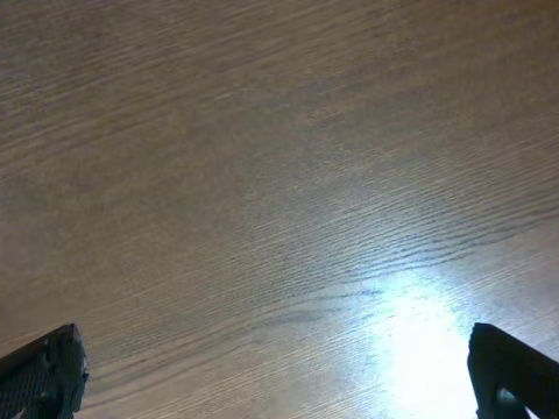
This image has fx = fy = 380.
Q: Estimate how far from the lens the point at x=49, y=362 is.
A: 8.2 centimeters
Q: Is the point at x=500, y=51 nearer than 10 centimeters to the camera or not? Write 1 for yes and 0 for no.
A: 0
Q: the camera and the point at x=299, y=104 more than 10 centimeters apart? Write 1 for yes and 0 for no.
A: 1
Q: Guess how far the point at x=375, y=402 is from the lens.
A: 29.9 centimeters
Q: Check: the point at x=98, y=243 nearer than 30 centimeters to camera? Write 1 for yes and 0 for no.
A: 1
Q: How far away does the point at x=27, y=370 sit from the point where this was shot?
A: 7.5 centimeters
